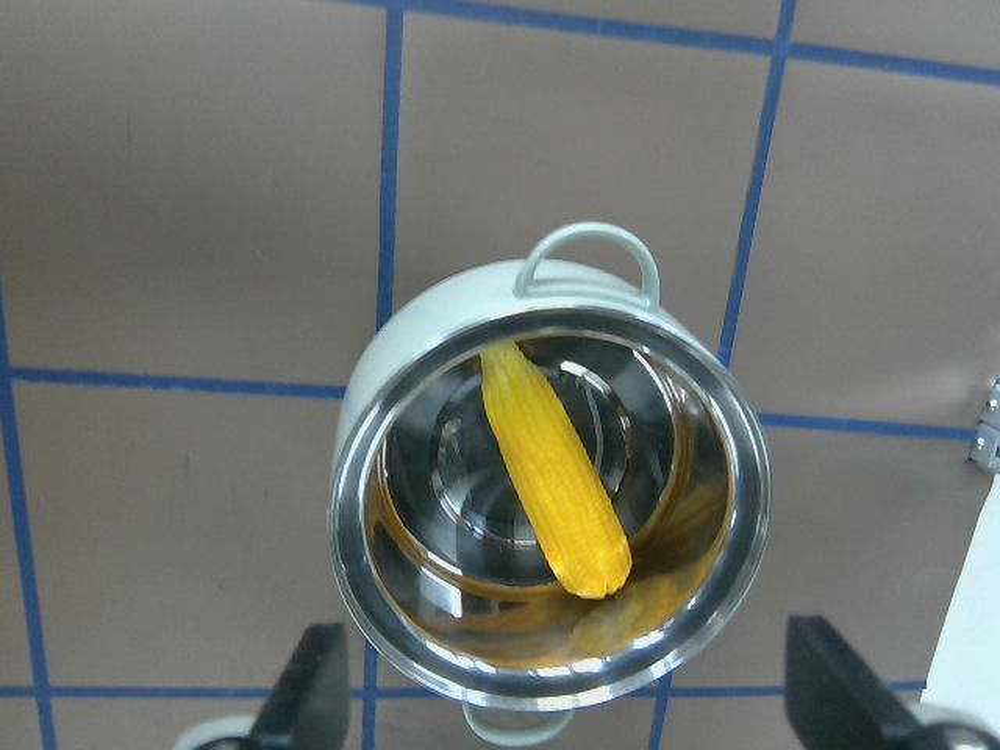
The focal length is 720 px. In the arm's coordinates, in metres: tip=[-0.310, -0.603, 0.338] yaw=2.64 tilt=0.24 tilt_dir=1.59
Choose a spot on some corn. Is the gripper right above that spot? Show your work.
Corn: at (553, 477)
Where the gripper would land: (461, 310)
Error right in the image ≈ 0.046 m
Error up in the image ≈ -0.082 m
Image right, in the arm's axes = (cos(yaw), sin(yaw)) = (cos(2.64), sin(2.64)) = (-0.877, 0.481)
Image up, in the arm's axes = (-sin(yaw), cos(yaw)) = (-0.481, -0.877)
Move = error right * image right + error up * image up = 0.046 * (-0.877, 0.481) + (-0.082) * (-0.481, -0.877) = (-0.001, 0.094) m
Goal = tip + move = (-0.310, -0.603) + (-0.001, 0.094) = (-0.311, -0.509) m
Distance to move = sqrt((-0.001)^2 + 0.094^2) = 0.094 m
Lined up (within 0.02 m)? 0.094 >= 0.02, so no
